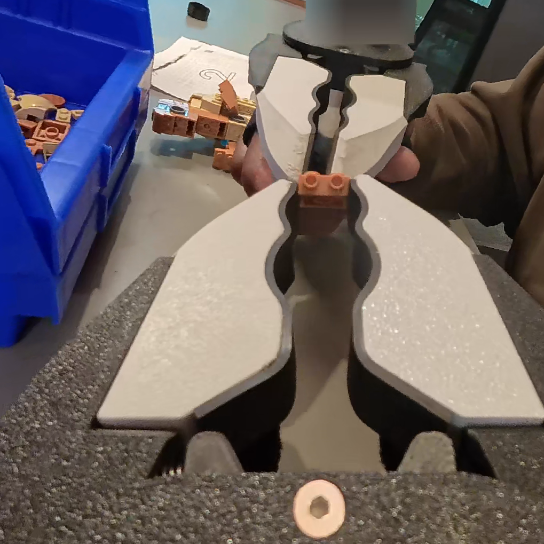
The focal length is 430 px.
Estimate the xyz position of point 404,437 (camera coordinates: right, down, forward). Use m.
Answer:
(0.022, 0.026, 0.072)

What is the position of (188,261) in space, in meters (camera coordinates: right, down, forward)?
(-0.017, -0.003, 0.097)

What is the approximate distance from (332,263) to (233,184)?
106mm

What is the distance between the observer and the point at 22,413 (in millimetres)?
73

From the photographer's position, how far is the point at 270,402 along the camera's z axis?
76mm

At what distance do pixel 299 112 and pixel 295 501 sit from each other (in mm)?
139

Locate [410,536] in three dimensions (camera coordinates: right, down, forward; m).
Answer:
(0.016, 0.029, 0.050)

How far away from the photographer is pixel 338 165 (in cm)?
14.6

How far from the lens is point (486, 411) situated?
6.4cm

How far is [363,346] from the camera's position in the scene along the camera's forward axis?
0.246 ft

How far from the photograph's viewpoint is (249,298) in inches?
3.42

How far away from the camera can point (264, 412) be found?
0.076 m

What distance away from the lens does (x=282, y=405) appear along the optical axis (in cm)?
8.0

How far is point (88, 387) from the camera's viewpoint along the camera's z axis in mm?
75
